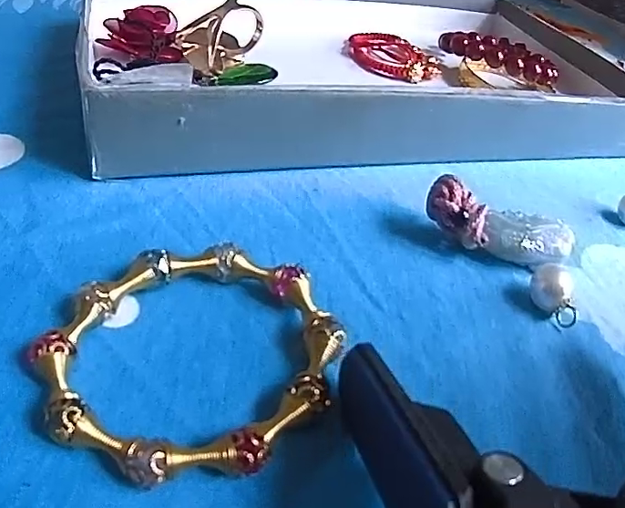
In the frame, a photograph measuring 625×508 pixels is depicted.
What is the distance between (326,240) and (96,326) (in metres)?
0.07

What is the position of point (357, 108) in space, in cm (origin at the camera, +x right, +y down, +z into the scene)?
(1.7, -4.9, 19.1)

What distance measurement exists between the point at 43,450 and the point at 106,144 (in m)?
0.10

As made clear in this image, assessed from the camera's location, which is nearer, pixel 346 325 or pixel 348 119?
pixel 346 325

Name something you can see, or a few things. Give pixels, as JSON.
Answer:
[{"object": "gold bracelet", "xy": [197, 455]}]

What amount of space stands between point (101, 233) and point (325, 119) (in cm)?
8.5

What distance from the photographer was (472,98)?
202mm

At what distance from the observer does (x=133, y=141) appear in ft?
0.56

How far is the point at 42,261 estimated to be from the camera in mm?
144

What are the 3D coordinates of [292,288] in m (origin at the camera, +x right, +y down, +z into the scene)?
(-0.005, 0.009, 0.146)

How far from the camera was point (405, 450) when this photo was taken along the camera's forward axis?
91mm

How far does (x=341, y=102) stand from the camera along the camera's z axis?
0.614 feet

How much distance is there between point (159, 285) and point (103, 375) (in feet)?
0.11

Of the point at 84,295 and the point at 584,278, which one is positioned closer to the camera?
the point at 84,295

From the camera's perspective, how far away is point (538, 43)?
1.135 ft

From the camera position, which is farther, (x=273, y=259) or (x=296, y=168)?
(x=296, y=168)

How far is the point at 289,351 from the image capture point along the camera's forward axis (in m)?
0.14

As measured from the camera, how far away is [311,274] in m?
0.16
